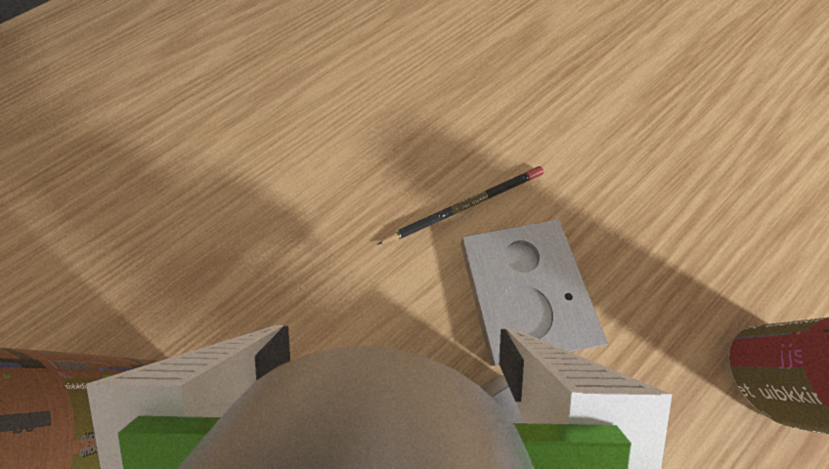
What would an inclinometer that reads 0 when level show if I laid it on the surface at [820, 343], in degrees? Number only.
90
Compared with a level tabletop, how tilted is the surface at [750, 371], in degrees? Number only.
90
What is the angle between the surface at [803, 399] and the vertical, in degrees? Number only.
0
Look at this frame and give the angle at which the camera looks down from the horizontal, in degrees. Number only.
68
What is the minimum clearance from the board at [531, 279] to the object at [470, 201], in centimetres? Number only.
2.1
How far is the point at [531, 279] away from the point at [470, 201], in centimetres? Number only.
6.8
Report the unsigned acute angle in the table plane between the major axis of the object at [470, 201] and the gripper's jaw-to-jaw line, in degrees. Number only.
26
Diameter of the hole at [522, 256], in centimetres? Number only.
2.1
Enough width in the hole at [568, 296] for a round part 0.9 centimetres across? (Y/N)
N.
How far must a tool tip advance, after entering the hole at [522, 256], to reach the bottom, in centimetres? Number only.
0.6
